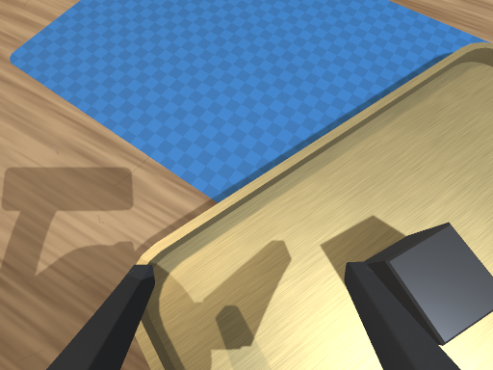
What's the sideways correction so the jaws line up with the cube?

right 0.075 m

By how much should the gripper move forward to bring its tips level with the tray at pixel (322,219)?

0.051 m

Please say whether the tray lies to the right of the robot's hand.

yes

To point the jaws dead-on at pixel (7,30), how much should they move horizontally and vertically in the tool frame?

left 0.189 m and up 0.107 m

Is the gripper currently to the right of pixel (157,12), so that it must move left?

yes

